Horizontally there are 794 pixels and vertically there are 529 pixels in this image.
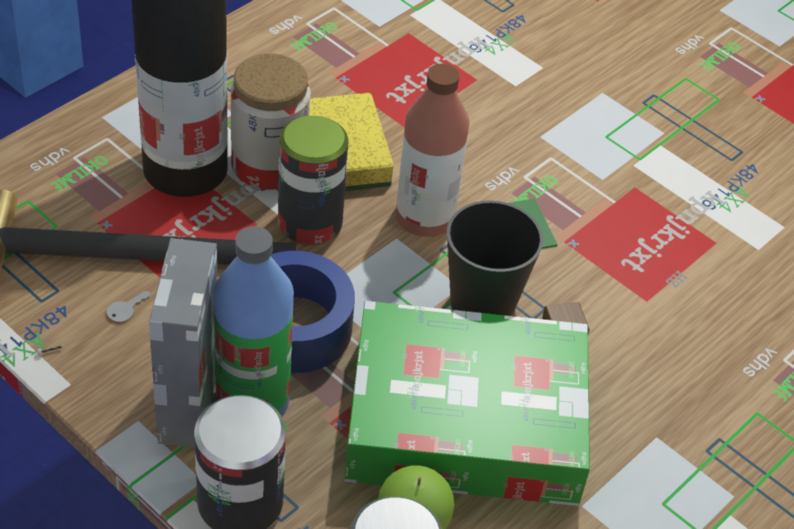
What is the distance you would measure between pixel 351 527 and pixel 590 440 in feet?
0.981

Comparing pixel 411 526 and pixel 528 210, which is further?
pixel 528 210

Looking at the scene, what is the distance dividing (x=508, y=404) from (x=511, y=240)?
0.195m

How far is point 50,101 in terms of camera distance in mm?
2806

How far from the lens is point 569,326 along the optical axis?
4.604ft

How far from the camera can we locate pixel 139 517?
2.231 m

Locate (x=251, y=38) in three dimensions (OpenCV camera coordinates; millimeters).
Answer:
(-165, -257, 1730)

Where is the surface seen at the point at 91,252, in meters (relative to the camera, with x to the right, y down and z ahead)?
(-0.297, -0.012, 1.477)

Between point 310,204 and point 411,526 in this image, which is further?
point 310,204

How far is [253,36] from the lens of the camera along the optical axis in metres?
1.733

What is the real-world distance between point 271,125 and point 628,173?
1.298 ft

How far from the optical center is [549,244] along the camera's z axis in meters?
1.548

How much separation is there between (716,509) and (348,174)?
0.502 meters

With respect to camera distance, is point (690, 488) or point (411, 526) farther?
point (690, 488)

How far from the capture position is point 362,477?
1.333 m

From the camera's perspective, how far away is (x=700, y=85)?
1.735 m

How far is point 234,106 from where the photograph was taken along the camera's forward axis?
1.506 m

